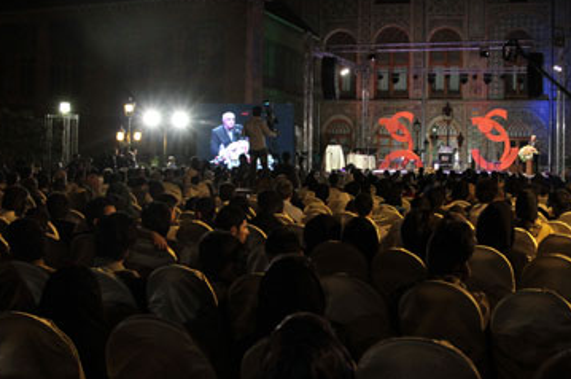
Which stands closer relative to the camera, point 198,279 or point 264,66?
point 198,279

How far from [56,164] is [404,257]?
81.9 feet

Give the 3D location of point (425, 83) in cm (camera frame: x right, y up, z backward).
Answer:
(640, 485, -3734)

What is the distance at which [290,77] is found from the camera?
41.4m

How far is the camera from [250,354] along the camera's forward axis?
11.8ft

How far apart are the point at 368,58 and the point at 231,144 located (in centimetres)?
937

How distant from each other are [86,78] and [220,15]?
7901 millimetres

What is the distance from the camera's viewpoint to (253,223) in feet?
28.1

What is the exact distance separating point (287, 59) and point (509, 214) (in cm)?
3447

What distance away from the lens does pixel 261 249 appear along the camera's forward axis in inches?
270

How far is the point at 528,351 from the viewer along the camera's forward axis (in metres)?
4.29

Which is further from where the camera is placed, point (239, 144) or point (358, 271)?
point (239, 144)

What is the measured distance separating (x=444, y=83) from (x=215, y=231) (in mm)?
35771

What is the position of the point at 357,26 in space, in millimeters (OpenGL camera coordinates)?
(3581, 8179, -41110)

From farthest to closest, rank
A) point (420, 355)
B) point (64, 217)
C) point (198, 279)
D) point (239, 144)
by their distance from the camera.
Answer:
point (239, 144), point (64, 217), point (198, 279), point (420, 355)

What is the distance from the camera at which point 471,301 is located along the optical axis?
14.7ft

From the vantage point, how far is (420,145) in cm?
3957

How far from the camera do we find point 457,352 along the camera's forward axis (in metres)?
3.06

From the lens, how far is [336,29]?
41.4 m

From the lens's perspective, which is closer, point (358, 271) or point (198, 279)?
point (198, 279)

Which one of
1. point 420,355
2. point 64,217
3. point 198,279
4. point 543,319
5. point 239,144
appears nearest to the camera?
point 420,355

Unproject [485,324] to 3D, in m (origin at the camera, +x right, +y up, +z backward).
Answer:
(1.16, -0.78, -4.73)

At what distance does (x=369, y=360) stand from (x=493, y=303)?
2989mm
